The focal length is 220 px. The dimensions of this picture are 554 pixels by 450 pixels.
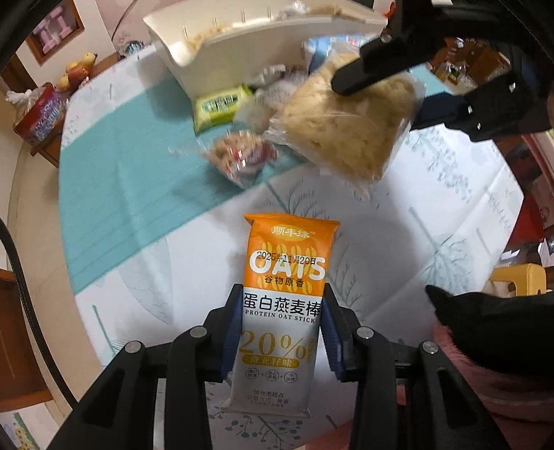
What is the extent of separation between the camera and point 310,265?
11.0 cm

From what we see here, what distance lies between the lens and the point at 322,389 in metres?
0.15

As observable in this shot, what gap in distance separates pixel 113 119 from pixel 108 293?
24.0 cm

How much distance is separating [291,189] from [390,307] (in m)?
0.14

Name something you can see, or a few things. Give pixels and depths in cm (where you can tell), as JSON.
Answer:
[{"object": "white box", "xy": [243, 43]}, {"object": "table", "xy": [443, 206], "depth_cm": 20.7}, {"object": "nut bag", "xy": [239, 159], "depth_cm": 17.4}, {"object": "oat bar", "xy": [285, 297], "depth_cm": 10.7}, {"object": "green packet", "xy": [221, 106], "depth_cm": 21.5}]

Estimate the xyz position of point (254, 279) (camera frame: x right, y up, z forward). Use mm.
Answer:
(-11, -27, 108)

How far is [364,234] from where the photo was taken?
7.61 inches

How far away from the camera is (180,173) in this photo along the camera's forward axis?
20.5 centimetres

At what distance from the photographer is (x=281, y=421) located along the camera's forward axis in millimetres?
138

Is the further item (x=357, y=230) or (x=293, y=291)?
(x=357, y=230)

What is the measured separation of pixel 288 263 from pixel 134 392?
0.09 m

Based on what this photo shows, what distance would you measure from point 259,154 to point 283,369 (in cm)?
15.8

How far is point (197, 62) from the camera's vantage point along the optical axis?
0.558 ft

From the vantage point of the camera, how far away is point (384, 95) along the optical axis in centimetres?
10.0

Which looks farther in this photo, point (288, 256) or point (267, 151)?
point (267, 151)

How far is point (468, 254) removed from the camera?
0.626ft

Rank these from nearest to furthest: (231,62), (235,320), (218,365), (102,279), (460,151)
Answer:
(218,365), (235,320), (102,279), (231,62), (460,151)

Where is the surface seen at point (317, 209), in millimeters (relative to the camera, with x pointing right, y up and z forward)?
(36, 14, 198)
